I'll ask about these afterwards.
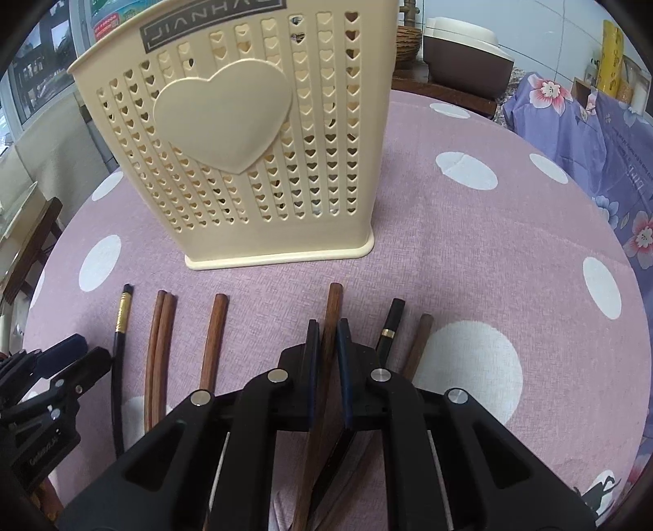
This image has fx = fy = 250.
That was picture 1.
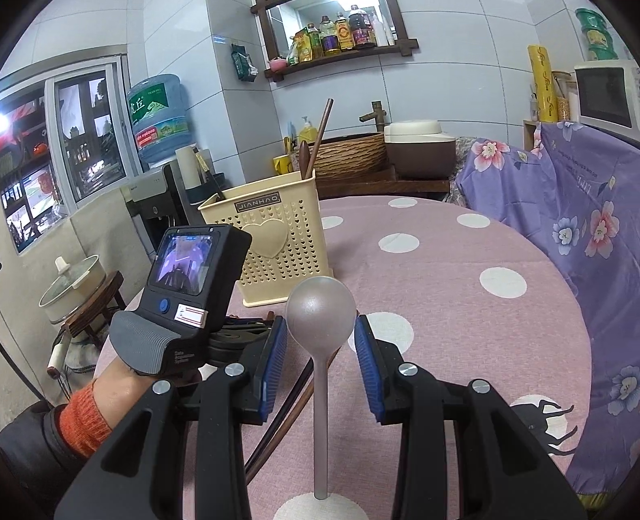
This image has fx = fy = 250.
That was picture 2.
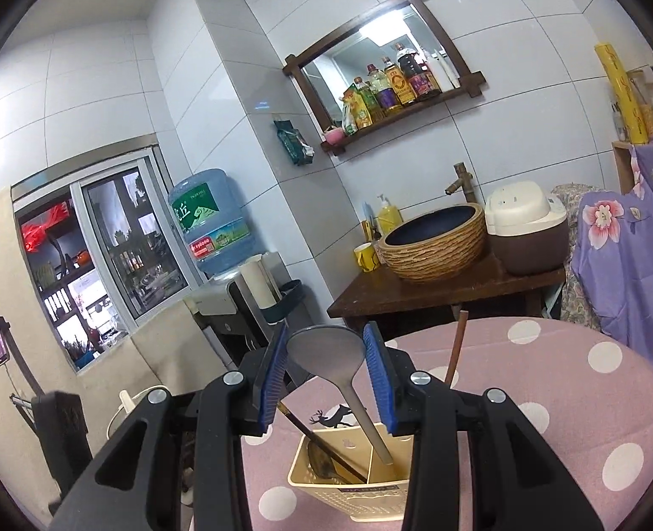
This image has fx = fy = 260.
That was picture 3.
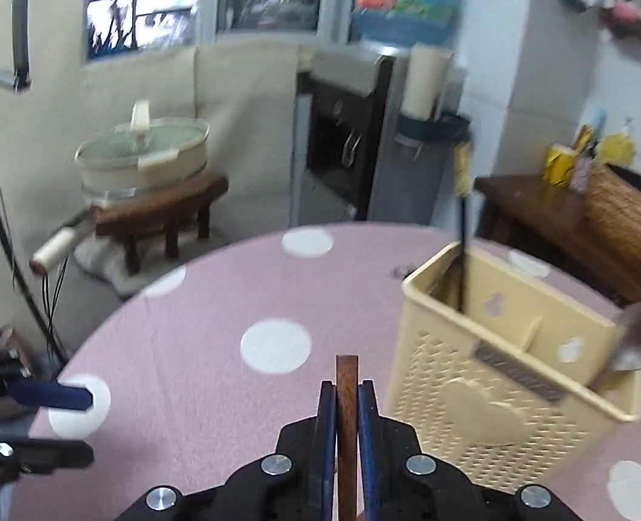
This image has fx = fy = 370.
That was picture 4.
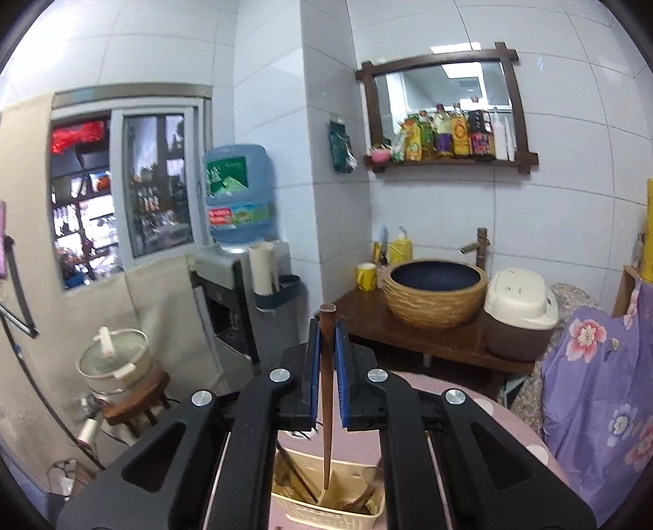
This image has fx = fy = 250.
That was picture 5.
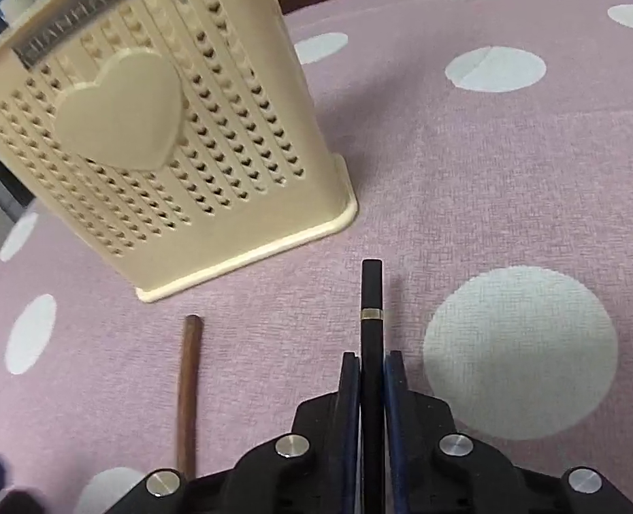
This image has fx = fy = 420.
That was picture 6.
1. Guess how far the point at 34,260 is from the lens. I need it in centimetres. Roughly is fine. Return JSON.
{"answer_cm": 33}
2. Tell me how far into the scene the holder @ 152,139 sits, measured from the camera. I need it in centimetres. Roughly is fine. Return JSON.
{"answer_cm": 15}
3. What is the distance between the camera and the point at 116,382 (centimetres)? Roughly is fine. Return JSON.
{"answer_cm": 20}
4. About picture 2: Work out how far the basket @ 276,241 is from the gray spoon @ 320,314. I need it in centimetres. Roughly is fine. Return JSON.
{"answer_cm": 18}
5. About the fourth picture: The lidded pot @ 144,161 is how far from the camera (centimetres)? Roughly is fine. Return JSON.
{"answer_cm": 58}
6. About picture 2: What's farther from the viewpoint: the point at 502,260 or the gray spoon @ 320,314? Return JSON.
{"answer": "point at 502,260"}
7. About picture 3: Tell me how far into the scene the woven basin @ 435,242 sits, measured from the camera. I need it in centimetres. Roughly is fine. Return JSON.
{"answer_cm": 67}
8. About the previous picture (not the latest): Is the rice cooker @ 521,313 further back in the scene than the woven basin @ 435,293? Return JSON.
{"answer": false}
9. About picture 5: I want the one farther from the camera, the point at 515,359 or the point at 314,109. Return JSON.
{"answer": "point at 314,109"}
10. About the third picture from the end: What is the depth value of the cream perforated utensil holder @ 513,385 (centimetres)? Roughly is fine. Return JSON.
{"answer_cm": 16}
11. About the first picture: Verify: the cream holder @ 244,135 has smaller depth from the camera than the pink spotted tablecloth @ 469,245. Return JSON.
{"answer": true}
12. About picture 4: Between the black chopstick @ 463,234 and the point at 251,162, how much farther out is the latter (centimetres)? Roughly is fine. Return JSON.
{"answer_cm": 89}
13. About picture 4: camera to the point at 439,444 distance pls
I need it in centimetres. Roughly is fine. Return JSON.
{"answer_cm": 22}
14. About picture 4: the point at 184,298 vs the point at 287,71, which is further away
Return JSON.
{"answer": "point at 287,71"}
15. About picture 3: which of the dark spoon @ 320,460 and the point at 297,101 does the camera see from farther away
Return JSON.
{"answer": "point at 297,101"}
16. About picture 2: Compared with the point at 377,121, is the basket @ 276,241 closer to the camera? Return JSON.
{"answer": true}
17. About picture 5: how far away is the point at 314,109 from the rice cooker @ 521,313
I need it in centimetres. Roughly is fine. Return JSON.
{"answer_cm": 95}
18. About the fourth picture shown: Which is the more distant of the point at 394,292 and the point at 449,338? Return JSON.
{"answer": "point at 394,292"}
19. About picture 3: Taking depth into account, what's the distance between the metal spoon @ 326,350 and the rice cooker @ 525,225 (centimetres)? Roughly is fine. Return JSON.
{"answer_cm": 58}
